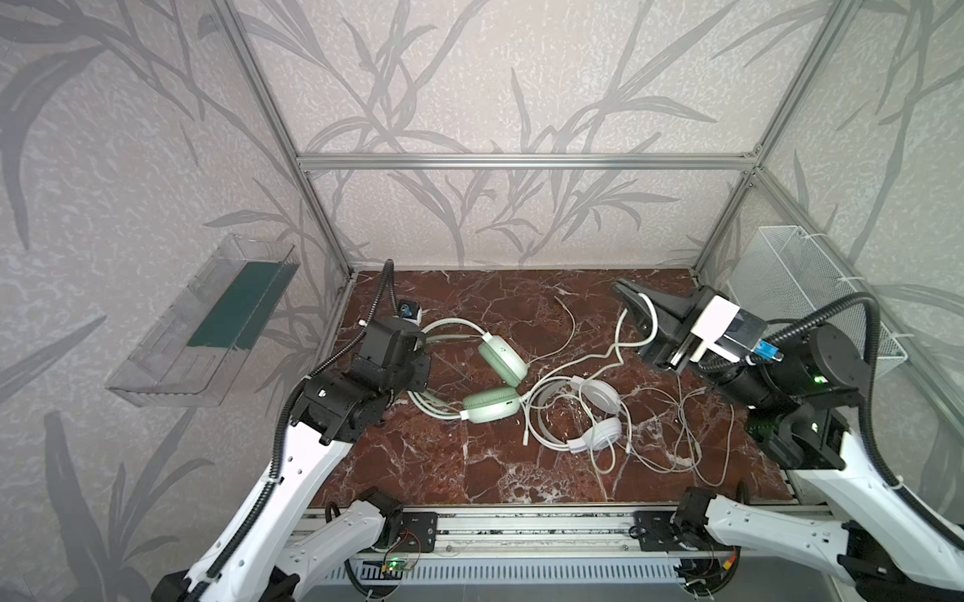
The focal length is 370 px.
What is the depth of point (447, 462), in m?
0.846
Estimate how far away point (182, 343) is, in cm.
65.2
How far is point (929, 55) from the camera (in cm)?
60.2
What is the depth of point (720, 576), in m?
0.711
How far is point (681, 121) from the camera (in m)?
0.911
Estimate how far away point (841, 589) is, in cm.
69.8
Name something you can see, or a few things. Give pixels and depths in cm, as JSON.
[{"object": "white headphone cable", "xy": [659, 430], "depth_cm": 89.3}, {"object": "aluminium frame crossbar", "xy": [720, 162], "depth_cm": 96.5}, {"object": "aluminium base rail", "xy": [605, 532], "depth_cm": 76.7}]
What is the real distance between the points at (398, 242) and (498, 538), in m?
0.874
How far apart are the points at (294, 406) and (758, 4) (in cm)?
107.9
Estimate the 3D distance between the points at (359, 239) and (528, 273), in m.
0.555
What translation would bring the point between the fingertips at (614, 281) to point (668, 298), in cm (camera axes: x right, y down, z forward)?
4.9, 1.9, -2.3
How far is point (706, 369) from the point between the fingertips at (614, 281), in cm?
13.5
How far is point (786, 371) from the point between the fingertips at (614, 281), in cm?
17.9
